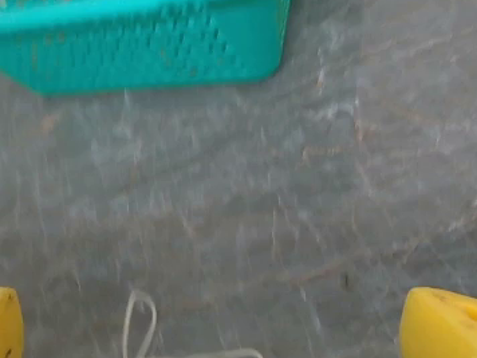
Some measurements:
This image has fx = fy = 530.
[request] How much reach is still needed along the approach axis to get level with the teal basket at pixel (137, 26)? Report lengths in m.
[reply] 0.205 m
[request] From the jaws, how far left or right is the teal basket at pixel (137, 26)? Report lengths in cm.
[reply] 3.9 cm to the left
